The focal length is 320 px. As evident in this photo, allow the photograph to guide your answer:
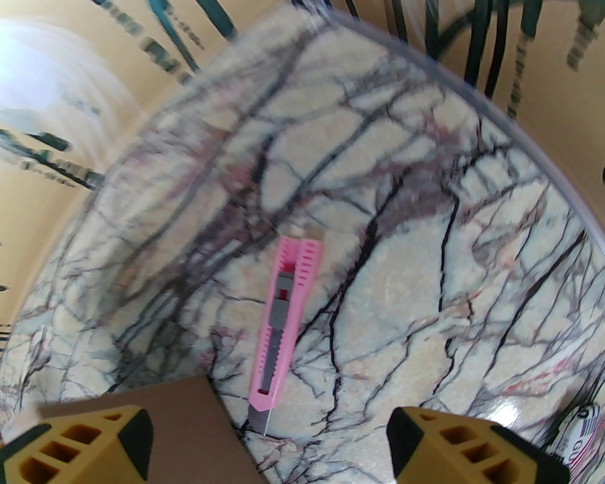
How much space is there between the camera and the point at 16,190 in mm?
313

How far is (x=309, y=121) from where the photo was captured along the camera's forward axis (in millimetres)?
272

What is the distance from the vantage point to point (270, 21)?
0.324m

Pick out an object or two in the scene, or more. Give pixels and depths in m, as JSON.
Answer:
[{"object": "pink utility knife", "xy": [279, 326], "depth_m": 0.232}]

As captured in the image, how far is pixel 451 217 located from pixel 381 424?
16.5 centimetres

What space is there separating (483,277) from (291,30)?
1.076 feet

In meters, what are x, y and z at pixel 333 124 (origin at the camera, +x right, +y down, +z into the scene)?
(0.054, -0.106, 0.263)

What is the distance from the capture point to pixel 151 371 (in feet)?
0.934

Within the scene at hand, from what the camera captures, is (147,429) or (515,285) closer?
(147,429)

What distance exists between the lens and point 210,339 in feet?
0.874

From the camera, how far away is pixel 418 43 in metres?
0.276

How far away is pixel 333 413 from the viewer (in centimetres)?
21.5

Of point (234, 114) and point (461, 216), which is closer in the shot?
point (461, 216)

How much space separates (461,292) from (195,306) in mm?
223

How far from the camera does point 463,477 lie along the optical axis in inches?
1.66

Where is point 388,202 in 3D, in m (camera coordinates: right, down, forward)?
(0.090, -0.033, 0.232)

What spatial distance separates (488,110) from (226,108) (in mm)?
283

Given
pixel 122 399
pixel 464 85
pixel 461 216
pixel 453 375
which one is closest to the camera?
pixel 122 399
